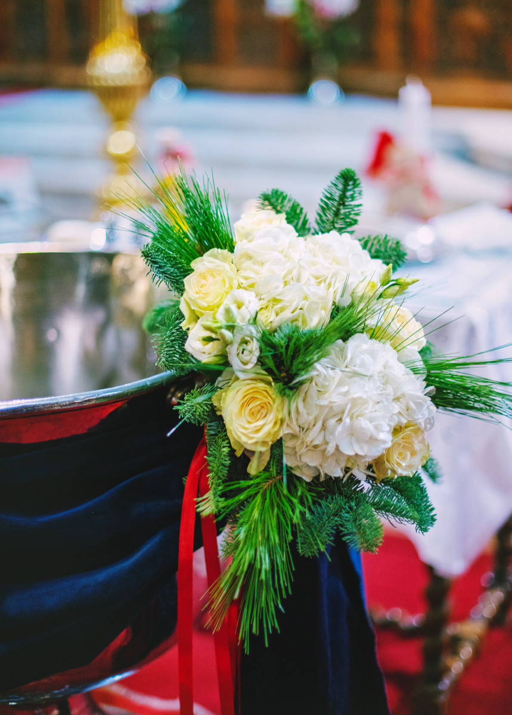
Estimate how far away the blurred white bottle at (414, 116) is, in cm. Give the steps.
Endpoints: (415, 77), (415, 151)
True span ≈ 18.5 cm
Span in the image = 151 − 77 = 74 px
Focal length ≈ 660 px
Distance from the camera = focal length × true span ÷ span in the image = 660 × 18.5 ÷ 74 = 165.0 cm
